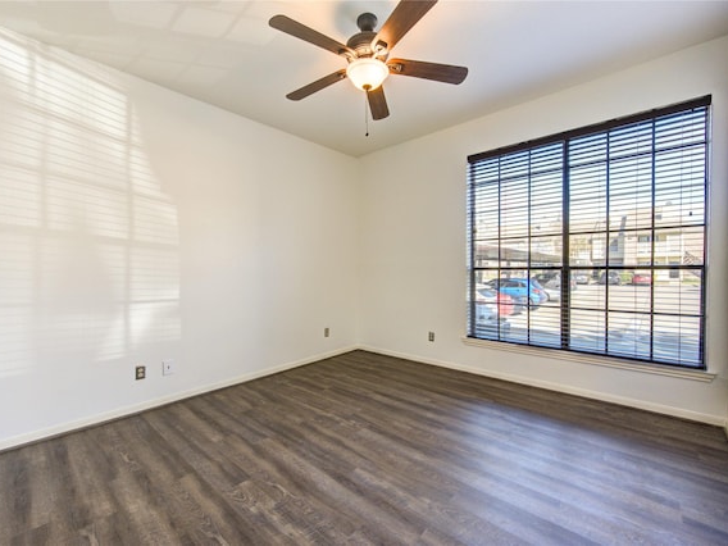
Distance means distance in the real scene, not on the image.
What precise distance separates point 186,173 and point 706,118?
4218 millimetres

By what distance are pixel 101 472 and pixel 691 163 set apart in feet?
14.9

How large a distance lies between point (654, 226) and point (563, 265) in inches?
28.0

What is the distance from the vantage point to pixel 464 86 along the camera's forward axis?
3015 mm

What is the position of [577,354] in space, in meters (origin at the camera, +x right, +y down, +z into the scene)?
(1.93, 0.74, 3.12)

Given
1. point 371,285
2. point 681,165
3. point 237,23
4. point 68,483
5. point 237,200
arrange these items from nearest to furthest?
point 68,483, point 237,23, point 681,165, point 237,200, point 371,285

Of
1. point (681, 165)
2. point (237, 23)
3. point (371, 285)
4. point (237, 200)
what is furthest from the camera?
point (371, 285)

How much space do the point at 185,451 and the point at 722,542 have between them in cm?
280

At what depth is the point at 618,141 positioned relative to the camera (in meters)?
2.93

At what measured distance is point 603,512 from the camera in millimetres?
1669

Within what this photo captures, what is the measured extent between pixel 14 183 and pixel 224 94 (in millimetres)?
1724

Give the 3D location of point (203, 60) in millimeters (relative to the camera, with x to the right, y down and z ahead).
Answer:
(-1248, -1639, 2570)

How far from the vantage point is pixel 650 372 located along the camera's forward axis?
2785 millimetres

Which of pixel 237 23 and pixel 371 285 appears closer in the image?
pixel 237 23

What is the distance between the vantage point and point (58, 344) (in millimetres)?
2389

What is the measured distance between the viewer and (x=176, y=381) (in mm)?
3017

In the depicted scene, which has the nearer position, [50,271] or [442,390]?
[50,271]

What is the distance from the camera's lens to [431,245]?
413 centimetres

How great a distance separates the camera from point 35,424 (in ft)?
7.53

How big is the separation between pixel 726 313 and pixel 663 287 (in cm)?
38

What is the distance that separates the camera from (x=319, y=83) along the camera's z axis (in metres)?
2.29

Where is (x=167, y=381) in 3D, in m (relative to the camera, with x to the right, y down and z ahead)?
(-1.76, 0.97, 2.96)

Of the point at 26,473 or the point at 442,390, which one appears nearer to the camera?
the point at 26,473
